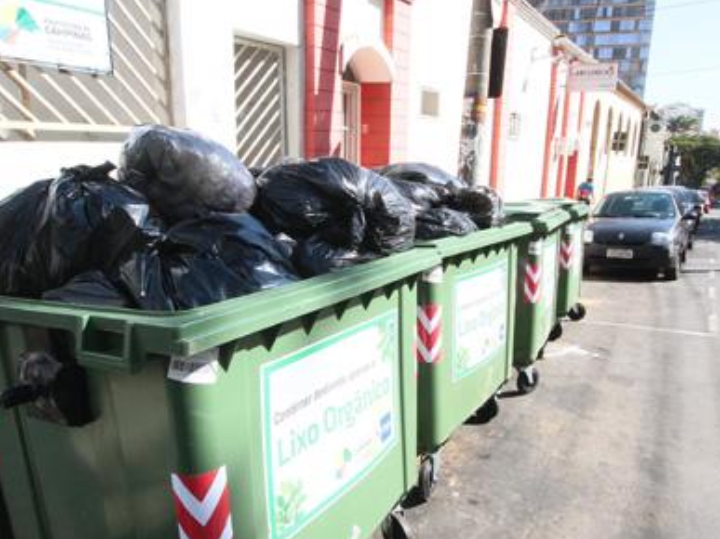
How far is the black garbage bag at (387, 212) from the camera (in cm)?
256.6
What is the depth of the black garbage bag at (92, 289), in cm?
168.0
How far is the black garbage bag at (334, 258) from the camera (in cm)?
228.1
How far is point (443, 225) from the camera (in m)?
3.170
